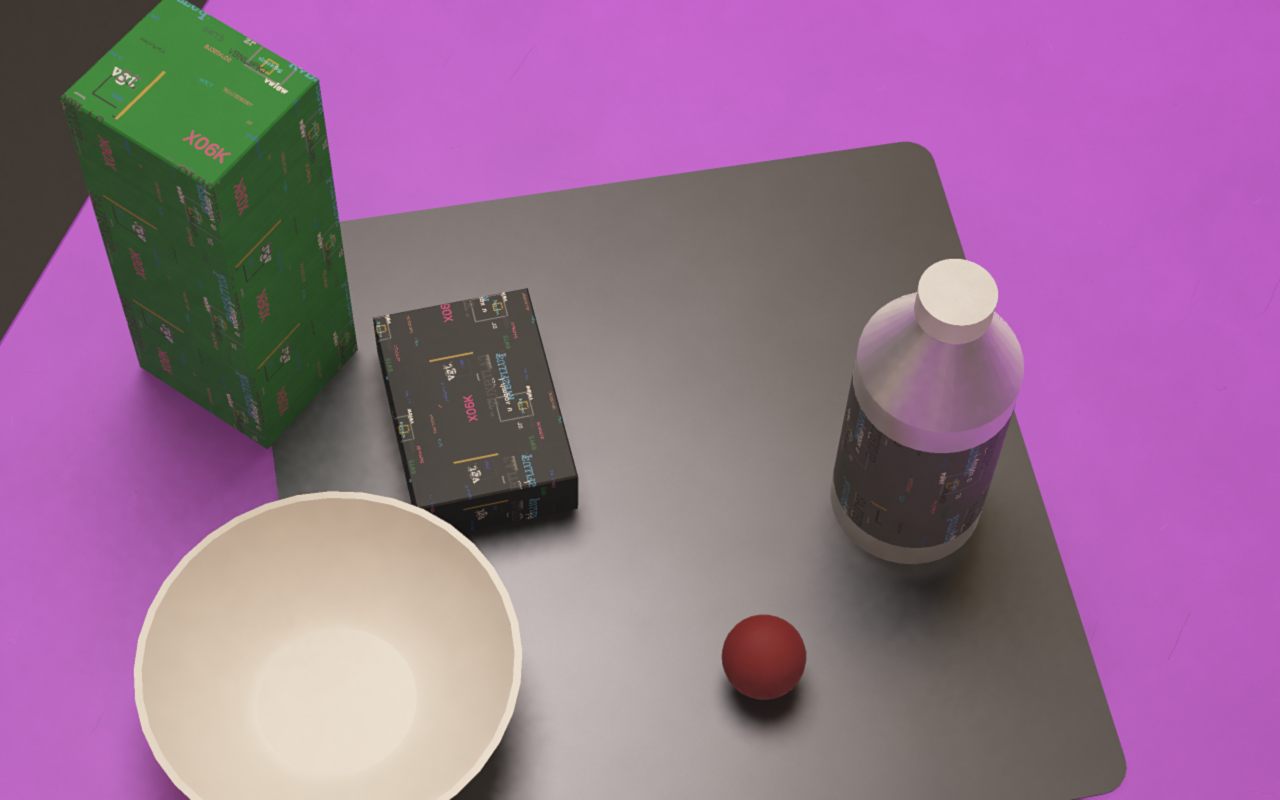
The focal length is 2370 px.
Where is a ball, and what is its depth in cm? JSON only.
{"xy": [764, 657], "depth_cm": 94.9}
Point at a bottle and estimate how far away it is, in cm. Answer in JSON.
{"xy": [926, 417], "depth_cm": 91.1}
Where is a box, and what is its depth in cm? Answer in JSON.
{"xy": [217, 215], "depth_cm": 87.9}
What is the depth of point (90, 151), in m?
0.905
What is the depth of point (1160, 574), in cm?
101.1
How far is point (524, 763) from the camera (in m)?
0.958
